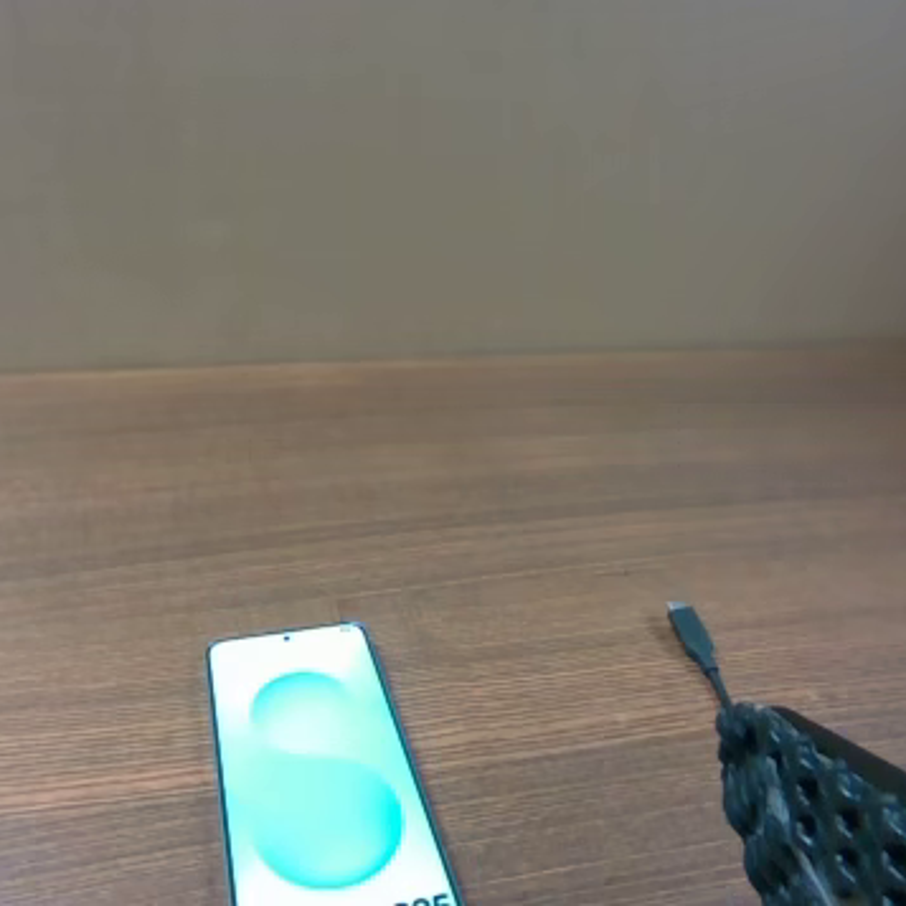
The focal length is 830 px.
[request] The gripper must shift which way to line up with the phone, left or right?
[reply] left
[request] Does the TCP fall short of the phone after 0.3 m along its heading?
[reply] no
